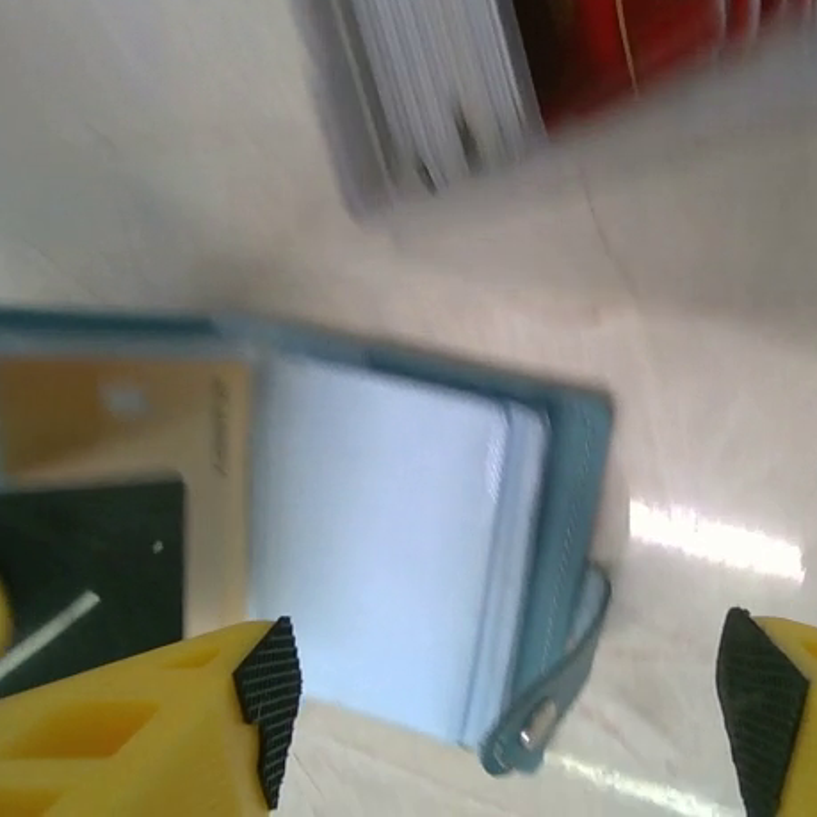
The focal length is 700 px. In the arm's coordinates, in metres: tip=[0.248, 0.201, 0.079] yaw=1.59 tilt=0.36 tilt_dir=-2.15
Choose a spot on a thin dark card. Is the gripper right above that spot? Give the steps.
Thin dark card: at (64, 547)
Going straight down, the gripper lands at: (597, 476)
Gap right in the image ≈ -0.086 m
Gap up in the image ≈ 0.000 m
Image right, in the arm's axes = (cos(yaw), sin(yaw)) = (cos(1.59), sin(1.59)) = (-0.019, 1.000)
Image up, in the arm's axes = (-sin(yaw), cos(yaw)) = (-1.000, -0.019)
Move = gap right × image right + gap up × image up = -0.086 × (-0.019, 1.000) + 0.000 × (-1.000, -0.019) = (0.002, -0.086) m
New position = tip + move = (0.248, 0.201) + (0.002, -0.086) = (0.250, 0.115) m
Distance to move = √(0.002² + (-0.086)²) = 0.086 m
Lined up (within 0.02 m)? 0.086 ≥ 0.02, so no
